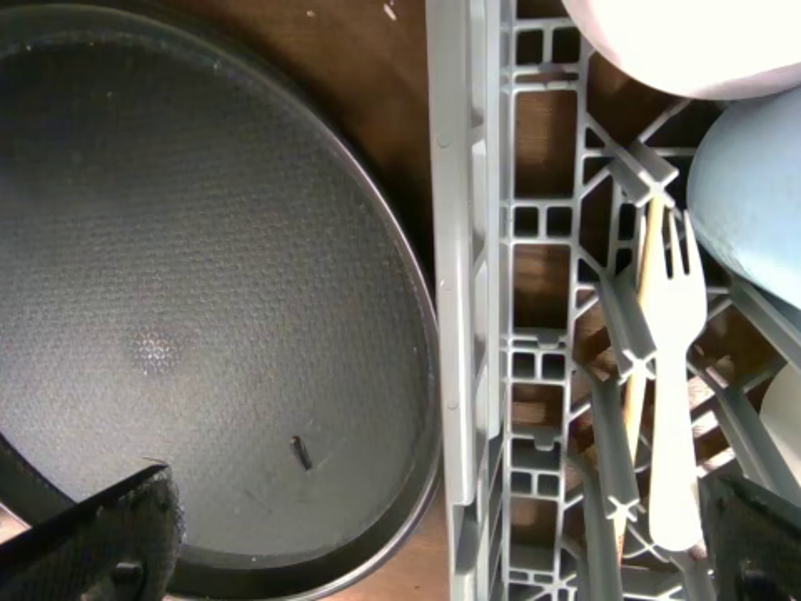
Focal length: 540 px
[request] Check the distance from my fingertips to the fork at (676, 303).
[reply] Around 5.8 inches
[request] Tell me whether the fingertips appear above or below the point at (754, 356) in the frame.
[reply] Below
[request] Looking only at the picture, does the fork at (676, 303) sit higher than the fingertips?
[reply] Yes
